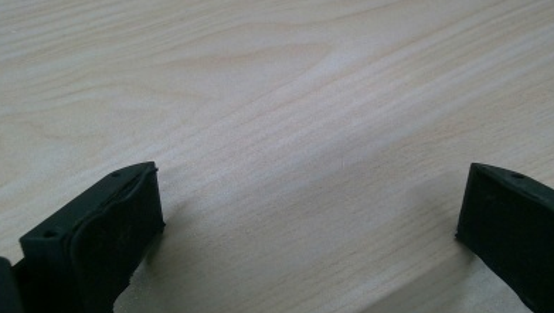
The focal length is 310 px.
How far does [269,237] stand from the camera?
0.332ft

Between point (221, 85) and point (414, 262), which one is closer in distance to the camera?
point (414, 262)

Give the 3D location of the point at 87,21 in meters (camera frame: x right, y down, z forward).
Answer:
(-0.088, -0.063, 0.144)

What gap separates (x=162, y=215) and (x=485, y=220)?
9.4 cm

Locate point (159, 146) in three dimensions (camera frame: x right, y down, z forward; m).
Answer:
(-0.044, -0.004, 0.116)

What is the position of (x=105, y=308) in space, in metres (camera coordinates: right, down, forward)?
(-0.037, 0.033, 0.066)

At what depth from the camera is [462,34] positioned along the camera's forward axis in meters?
0.14

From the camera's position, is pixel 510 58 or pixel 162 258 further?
pixel 510 58

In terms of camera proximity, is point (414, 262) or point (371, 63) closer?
point (414, 262)

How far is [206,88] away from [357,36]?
0.234 ft

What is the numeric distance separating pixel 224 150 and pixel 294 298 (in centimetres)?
5.6

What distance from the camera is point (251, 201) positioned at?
4.19 inches

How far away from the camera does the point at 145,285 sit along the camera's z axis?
0.314 ft

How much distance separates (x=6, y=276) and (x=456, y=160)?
12.8 centimetres

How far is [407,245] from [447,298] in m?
0.02

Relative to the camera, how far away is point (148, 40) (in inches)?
5.44

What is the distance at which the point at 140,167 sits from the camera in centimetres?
8.3

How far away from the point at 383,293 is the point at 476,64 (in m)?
0.10

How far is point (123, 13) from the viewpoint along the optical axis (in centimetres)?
14.6

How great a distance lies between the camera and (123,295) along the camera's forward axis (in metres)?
0.09

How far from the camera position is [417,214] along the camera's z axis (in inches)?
4.09
